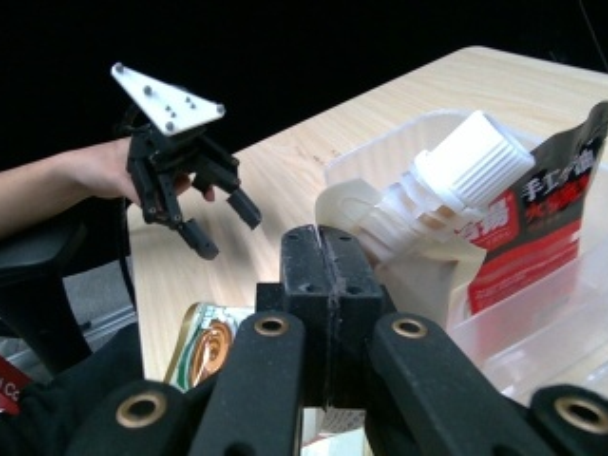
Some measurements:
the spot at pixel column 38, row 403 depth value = 41cm
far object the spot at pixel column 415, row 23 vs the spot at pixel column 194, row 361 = The spot at pixel column 415, row 23
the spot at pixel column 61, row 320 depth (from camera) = 51cm
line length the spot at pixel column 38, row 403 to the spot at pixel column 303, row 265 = 46cm
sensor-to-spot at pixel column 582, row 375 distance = 26cm
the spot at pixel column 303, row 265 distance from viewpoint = 9cm
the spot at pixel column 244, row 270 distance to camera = 41cm
